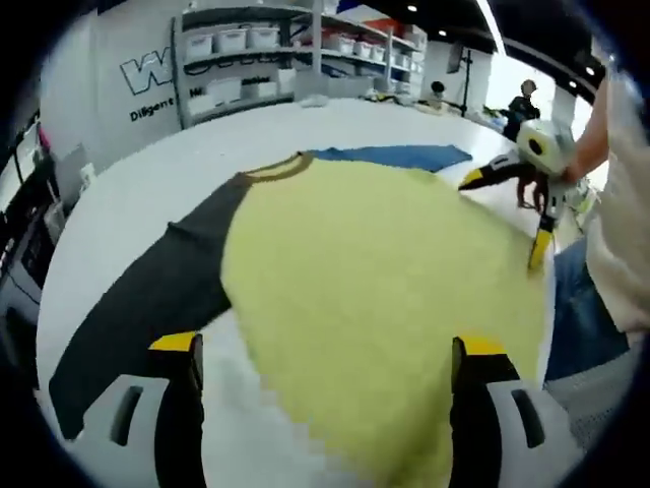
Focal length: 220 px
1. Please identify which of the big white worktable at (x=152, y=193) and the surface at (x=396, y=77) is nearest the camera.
the big white worktable at (x=152, y=193)
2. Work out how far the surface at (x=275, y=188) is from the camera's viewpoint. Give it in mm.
278 millimeters
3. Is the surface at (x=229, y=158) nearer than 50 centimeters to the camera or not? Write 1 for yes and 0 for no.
1
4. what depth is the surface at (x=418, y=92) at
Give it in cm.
368.0 centimeters
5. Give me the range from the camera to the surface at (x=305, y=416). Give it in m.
0.102 meters
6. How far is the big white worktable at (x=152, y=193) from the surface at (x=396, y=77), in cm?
472.7 centimeters
